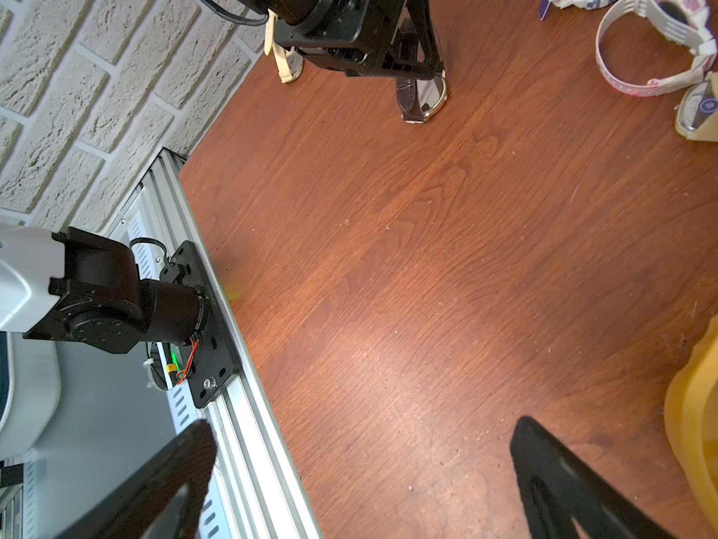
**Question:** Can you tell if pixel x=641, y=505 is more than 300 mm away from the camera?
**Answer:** No.

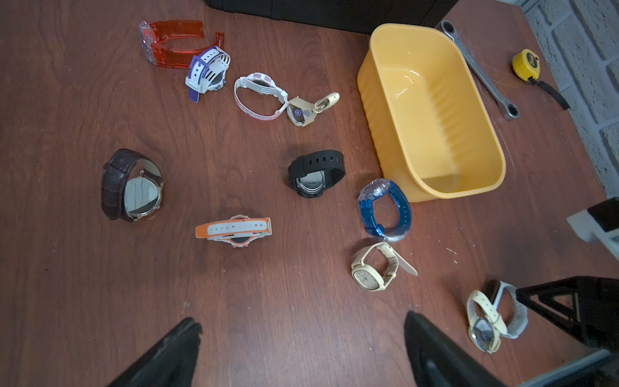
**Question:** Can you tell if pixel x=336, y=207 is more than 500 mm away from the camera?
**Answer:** No.

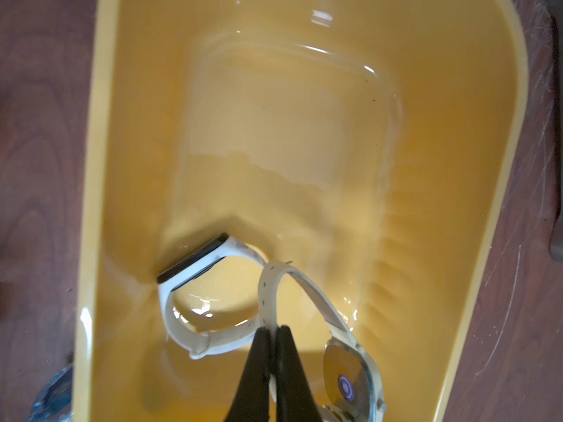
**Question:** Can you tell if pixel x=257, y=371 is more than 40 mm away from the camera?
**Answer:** Yes.

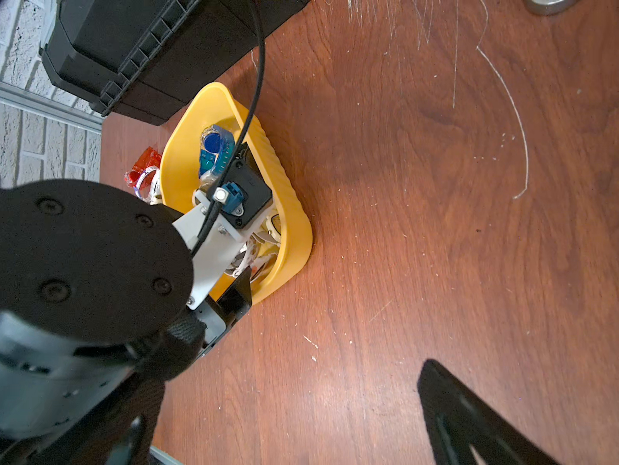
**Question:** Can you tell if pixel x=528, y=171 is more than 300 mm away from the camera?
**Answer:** No.

